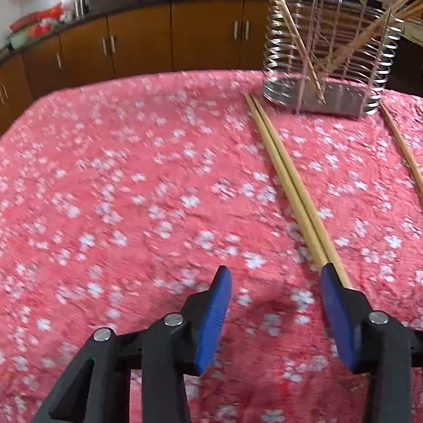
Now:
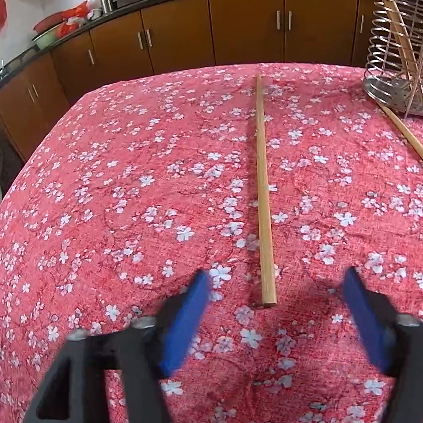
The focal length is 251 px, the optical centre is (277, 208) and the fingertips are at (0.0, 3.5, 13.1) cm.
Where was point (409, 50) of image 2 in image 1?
[302, 49]
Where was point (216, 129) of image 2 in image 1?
[127, 134]
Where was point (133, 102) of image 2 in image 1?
[71, 109]
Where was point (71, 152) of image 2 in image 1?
[18, 152]
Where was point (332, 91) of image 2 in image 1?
[232, 94]
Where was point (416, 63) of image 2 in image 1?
[311, 62]
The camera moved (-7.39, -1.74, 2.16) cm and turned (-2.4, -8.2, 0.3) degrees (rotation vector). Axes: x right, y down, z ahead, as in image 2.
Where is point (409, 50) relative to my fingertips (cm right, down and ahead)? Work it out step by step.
Match in image 1: (302, 49)
Lens distortion: too large to triangulate
Depth ≈ 18.3 cm
Right of the camera ≈ 12.9 cm
Down from the camera ≈ -15.4 cm
Offset = (right, down, depth) - fingertips = (12.9, -15.4, 18.3) - (0.0, 3.5, 13.1) = (12.9, -18.9, 5.2) cm
Would the fingertips close on that exact spot? no
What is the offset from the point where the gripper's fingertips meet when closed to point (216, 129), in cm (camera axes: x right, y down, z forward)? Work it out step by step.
Match in image 1: (127, 134)
Lens distortion: too large to triangulate
Depth ≈ 20.3 cm
Right of the camera ≈ -5.2 cm
Down from the camera ≈ -6.8 cm
Offset = (right, down, depth) - fingertips = (-5.2, -6.8, 20.3) - (0.0, 3.5, 13.1) = (-5.2, -10.3, 7.2) cm
Would the fingertips close on that exact spot? no
